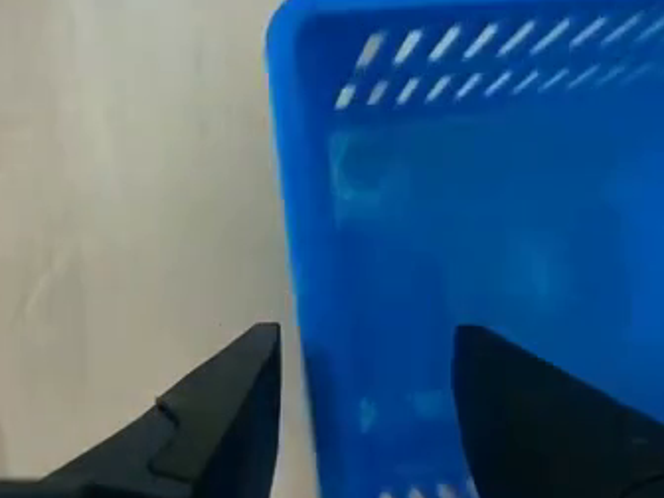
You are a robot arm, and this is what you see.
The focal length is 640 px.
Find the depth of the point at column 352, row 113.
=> about 5.9in
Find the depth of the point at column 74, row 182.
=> about 5.8in
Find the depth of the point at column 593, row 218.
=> about 6.6in
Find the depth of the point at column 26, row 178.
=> about 5.8in
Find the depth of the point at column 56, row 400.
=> about 5.9in
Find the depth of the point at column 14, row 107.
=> about 5.7in
